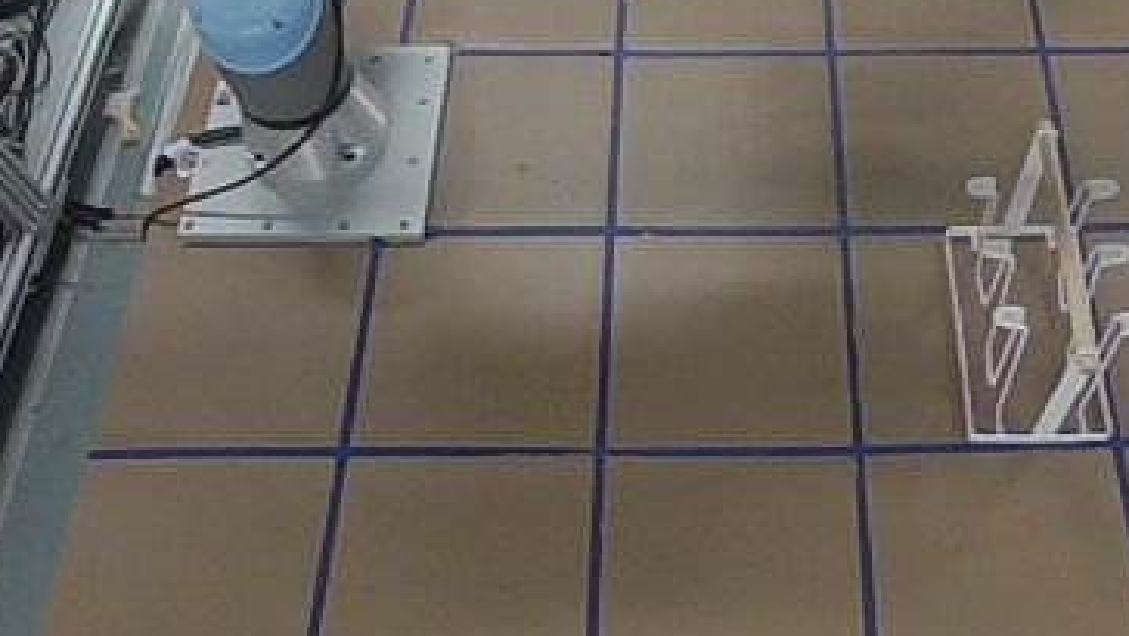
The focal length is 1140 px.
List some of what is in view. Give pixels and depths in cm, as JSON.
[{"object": "white wire cup rack", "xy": [1034, 345], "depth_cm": 110.9}]
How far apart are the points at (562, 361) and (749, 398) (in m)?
0.184
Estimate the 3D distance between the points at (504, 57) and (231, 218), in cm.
34.3
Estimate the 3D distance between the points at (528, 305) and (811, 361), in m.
0.286
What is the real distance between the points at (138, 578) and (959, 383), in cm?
76.2
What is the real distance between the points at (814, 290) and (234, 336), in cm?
57.3
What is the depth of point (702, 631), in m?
0.984
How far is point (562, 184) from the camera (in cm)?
121.1
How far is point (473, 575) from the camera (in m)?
1.007
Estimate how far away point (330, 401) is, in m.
1.089
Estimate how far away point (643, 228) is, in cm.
118.3
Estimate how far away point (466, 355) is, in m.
1.114
